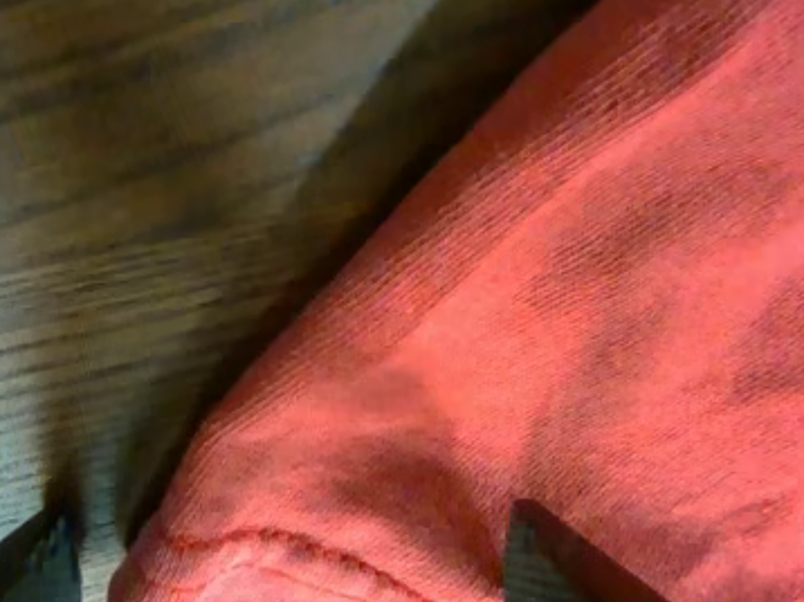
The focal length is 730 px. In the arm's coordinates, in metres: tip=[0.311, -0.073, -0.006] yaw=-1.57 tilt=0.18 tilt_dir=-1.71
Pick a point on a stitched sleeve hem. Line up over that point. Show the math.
Stitched sleeve hem: pixel (295, 567)
Where the gripper would land: (290, 542)
Offset right in the picture ≈ 0.000 m
Offset up in the picture ≈ -0.004 m
Picture right, in the arm's axes = (cos(yaw), sin(yaw)) = (cos(-1.57), sin(-1.57)) = (0.001, -1.000)
Picture up, in the arm's axes = (-sin(yaw), cos(yaw)) = (1.000, 0.001)
Move = offset right × picture right + offset up × picture up = 0.000 × (0.001, -1.000) + (-0.004) × (1.000, 0.001) = (-0.004, 0.000) m
New position = tip + move = (0.311, -0.073) + (-0.004, 0.000) = (0.307, -0.073) m
Distance to move = √((-0.004)² + 0.000²) = 0.004 m
Lined up before moving (within 0.02 m)? 0.004 < 0.02, so yes
